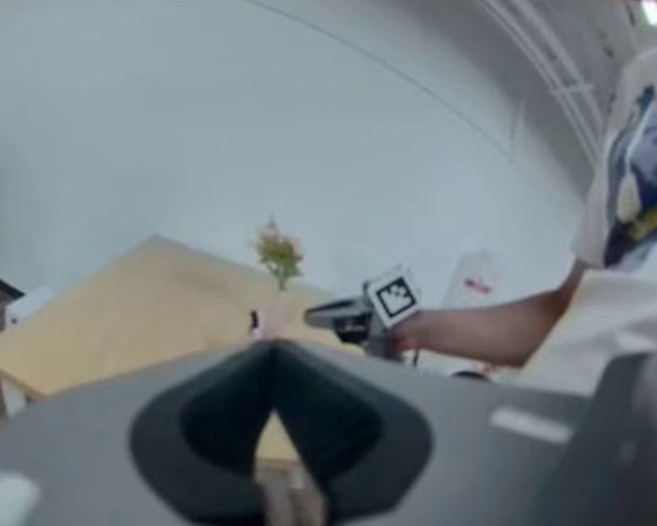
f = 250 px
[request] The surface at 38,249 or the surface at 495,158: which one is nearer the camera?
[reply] surface at 38,249
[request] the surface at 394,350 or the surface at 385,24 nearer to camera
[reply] surface at 394,350
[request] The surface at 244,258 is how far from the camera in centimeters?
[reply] 122.4
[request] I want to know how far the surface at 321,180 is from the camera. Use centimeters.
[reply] 125.5
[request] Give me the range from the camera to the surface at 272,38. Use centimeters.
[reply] 96.0
